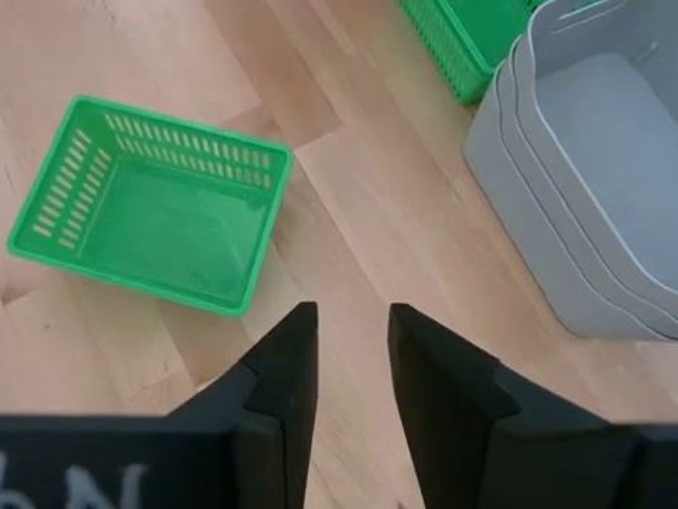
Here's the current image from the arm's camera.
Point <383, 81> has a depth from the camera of 383 millimetres.
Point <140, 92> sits 355 millimetres from the camera.
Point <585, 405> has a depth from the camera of 329 millimetres.
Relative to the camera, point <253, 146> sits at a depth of 297 millimetres.
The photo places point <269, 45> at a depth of 380 millimetres.
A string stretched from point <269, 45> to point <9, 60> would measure 211 millimetres.
